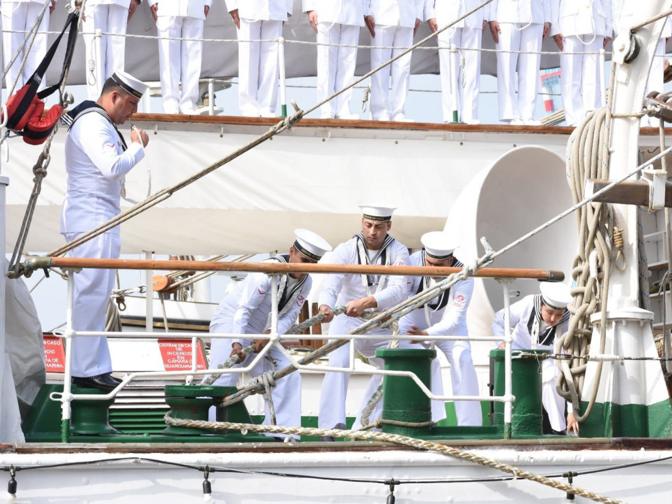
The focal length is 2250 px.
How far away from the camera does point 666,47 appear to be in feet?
83.6

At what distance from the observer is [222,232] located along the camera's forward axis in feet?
67.7

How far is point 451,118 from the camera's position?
20.9 metres

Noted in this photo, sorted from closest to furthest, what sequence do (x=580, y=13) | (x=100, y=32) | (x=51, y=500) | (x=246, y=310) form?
1. (x=51, y=500)
2. (x=246, y=310)
3. (x=100, y=32)
4. (x=580, y=13)

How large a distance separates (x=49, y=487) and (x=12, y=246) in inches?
486

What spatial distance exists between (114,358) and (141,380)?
9.19 ft

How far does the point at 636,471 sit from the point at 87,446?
232 cm

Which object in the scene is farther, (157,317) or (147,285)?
(157,317)

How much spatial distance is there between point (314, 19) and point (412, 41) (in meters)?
1.12

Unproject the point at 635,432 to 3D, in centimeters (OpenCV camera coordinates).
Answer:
(137, 83, 1031)

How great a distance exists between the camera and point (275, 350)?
13533 millimetres

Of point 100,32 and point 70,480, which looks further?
point 100,32

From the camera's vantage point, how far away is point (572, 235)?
19.4m

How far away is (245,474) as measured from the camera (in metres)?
8.65

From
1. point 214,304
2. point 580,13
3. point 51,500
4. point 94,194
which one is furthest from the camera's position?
point 214,304

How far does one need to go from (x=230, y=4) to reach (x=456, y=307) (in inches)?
268

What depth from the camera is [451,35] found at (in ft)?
68.5

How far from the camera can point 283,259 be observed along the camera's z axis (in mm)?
13236

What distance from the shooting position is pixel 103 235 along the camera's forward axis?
1070 cm

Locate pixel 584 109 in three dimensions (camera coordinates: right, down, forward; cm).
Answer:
(243, -140, 2204)

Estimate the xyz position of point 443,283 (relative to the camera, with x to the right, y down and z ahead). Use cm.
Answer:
(46, 14, 962)

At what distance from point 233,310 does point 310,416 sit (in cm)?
148
